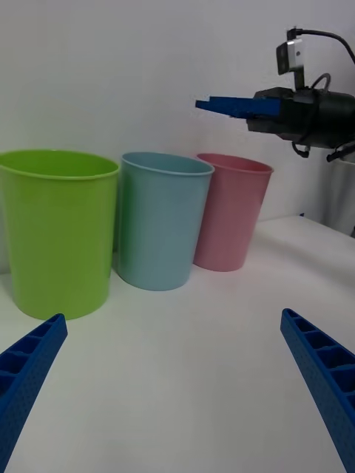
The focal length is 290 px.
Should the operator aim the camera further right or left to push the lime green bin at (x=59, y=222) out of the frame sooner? right
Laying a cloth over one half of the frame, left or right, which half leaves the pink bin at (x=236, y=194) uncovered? left
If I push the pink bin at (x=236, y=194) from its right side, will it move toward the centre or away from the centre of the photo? toward the centre
